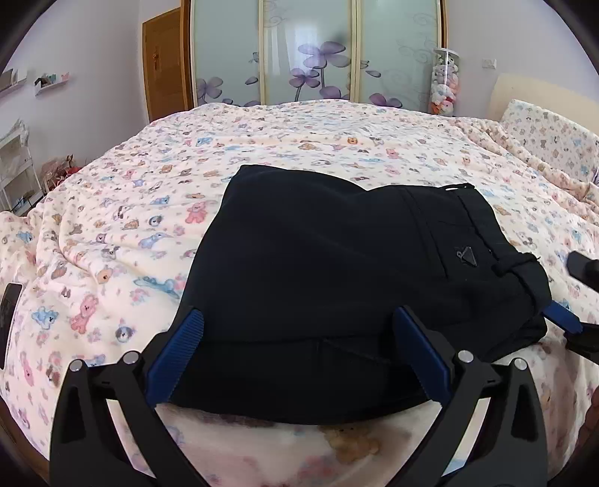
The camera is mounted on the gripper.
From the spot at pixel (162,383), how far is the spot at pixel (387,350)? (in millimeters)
Looks like 109 millimeters.

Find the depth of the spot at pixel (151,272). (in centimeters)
Depth: 19.4 centimeters.

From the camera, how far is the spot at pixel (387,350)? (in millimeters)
Its depth is about 108 millimeters.

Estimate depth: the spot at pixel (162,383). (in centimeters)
The depth is 6.3 centimeters.

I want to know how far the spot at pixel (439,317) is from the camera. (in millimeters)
The depth is 122 millimeters.

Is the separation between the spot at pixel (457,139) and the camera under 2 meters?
Yes.

